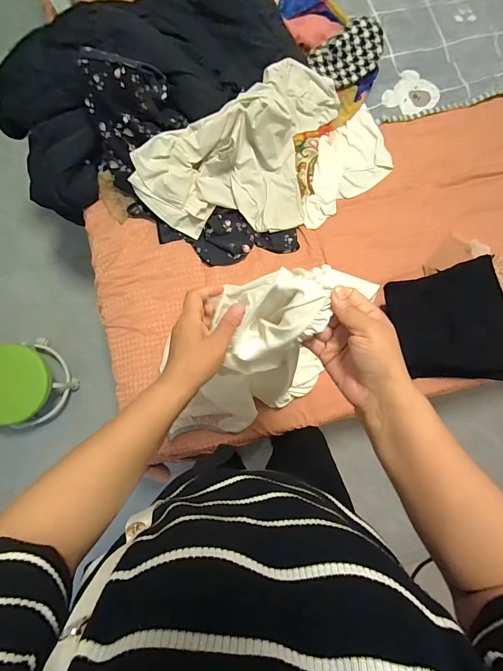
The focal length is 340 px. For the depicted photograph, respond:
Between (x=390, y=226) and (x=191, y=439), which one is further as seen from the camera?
(x=390, y=226)

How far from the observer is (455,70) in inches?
39.31

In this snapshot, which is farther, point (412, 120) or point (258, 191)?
point (412, 120)

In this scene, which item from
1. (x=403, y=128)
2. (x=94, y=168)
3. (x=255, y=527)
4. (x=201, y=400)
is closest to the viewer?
(x=255, y=527)

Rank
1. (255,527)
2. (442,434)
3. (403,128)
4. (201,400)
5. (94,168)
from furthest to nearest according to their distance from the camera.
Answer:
(403,128) > (94,168) > (201,400) > (442,434) > (255,527)

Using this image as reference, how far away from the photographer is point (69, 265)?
127.4cm

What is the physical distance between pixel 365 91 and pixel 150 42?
1.845ft

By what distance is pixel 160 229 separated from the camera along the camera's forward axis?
2.712ft

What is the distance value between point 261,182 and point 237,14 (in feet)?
1.186

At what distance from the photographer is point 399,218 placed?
0.919 meters

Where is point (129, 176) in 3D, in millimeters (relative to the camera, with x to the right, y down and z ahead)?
(-283, -368, 786)

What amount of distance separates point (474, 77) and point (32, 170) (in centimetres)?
128.9

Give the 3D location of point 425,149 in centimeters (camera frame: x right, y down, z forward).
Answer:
(49.5, -52.7, 96.2)

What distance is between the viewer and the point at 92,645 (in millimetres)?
178

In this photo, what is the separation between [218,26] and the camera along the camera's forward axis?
762mm

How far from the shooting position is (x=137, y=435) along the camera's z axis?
34.2 cm

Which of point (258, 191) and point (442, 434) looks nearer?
point (442, 434)

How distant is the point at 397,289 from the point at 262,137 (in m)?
0.487

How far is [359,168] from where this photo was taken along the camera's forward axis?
90.8cm

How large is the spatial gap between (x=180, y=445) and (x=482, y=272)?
0.819 meters

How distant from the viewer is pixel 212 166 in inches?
31.48

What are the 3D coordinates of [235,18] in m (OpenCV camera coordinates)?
(-0.037, -0.710, 0.759)

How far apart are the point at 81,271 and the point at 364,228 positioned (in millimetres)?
1025
